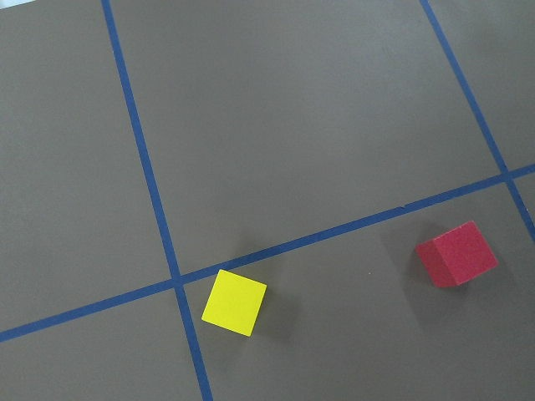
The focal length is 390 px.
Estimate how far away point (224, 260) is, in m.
0.437
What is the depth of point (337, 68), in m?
0.493
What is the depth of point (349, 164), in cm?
46.5
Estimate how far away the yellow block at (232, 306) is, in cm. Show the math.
Physical size ≈ 5.0 cm
Opposite edges: (225, 327), (243, 277)
Apparent size = √((243 − 225)² + (327 − 277)²) = 53 px
Depth = focal length × physical size / apparent size = 390 × 5.0 / 53 = 36.8 cm
